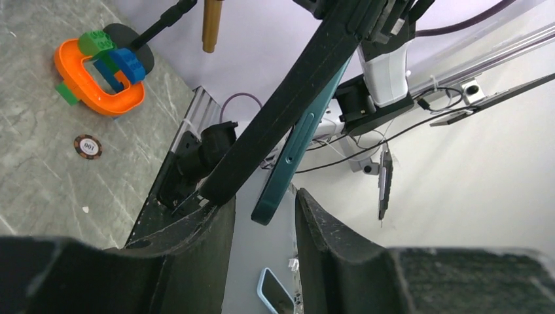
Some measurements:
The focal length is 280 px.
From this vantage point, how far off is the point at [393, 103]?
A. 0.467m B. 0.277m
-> A. 0.467m
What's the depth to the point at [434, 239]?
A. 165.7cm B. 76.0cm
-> A. 165.7cm
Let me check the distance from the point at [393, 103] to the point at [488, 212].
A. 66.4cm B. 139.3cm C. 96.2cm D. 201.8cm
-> B. 139.3cm
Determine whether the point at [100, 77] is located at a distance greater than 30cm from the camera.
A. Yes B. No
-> A. Yes
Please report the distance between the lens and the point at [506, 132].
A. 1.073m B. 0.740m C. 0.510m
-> A. 1.073m
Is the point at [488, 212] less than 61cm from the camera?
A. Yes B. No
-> B. No
